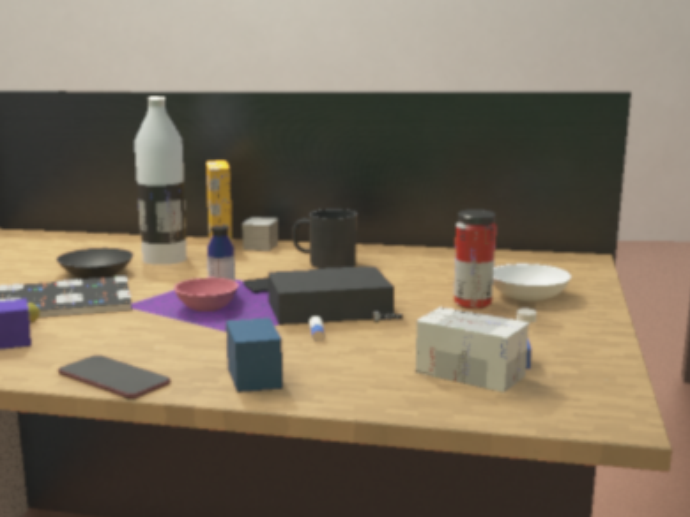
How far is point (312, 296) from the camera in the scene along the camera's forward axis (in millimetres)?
1467

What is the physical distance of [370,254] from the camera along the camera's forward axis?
190.5cm

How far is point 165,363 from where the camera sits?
1.304m

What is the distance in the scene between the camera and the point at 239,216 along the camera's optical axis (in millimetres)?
2035

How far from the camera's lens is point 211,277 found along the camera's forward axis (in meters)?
1.604

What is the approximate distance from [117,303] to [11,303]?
198 millimetres

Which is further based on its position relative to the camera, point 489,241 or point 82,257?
point 82,257

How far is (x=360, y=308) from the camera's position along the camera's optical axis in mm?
1488

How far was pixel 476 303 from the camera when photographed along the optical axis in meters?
1.546

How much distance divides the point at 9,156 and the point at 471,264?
112.8 centimetres

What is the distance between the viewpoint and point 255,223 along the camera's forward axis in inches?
75.41

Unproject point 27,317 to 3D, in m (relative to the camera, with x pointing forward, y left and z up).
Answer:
(1.356, 0.461, -0.085)

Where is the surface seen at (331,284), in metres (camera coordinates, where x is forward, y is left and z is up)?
(1.502, 0.021, -0.040)

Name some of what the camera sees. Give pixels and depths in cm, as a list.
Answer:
- bowl (94, 259): 180.1 cm
- bottle (160, 188): 178.7 cm
- cube (260, 234): 191.7 cm
- jar (475, 259): 152.8 cm

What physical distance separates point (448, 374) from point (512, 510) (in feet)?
3.127

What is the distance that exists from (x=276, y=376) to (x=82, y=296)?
0.511 meters
